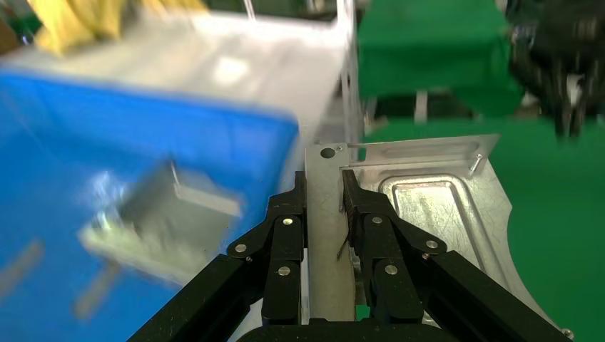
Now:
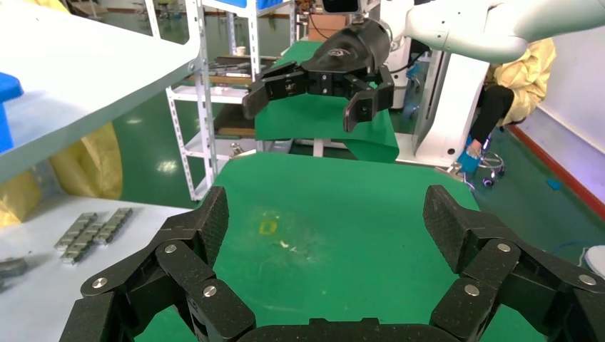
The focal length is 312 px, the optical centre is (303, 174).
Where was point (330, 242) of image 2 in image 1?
[566, 231]
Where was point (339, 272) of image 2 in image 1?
[592, 268]
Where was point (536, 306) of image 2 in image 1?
on the gripper
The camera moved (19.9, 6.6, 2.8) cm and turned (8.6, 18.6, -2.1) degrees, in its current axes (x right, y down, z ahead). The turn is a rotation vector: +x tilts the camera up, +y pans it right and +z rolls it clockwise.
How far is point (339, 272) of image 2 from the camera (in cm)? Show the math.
In image 1: (592, 268)
Lens distortion: small
Without the rotation = (592, 268) rotated by (-8.6, -18.6, 2.1) degrees = (449, 304)
Shift in x = 449 - 339 = 110 px
Pixels from centre = 449 - 303 = 146 px
Depth = (focal length * move right - pixels from centre * move ahead) / shift = (312 * 19.9 - 146 * 2.8) / 110 = (6208.8 - 408.8) / 110 = 5800 / 110 = 52.7 cm
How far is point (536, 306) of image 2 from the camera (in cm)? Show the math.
In image 1: it moves with the camera, so can't triangulate
Depth ~ 9.8 cm
